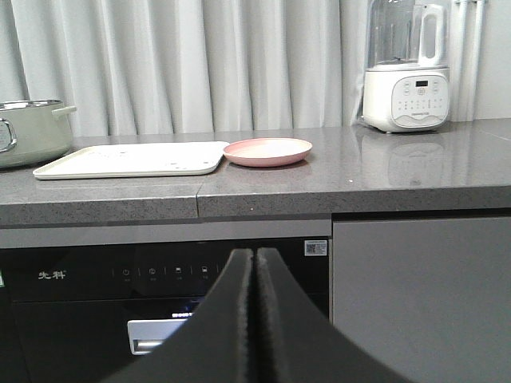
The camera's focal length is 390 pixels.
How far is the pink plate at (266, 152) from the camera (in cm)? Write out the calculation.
True size ≈ 19.4 cm
Edges: (223, 152), (308, 152)
Size in pixels = 308 − 223 = 85 px
Depth = focal length × true size / size in pixels = 390 × 19.4 / 85 = 89.0 cm
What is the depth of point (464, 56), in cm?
118.3
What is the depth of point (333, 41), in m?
1.20
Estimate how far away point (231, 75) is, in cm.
124.5
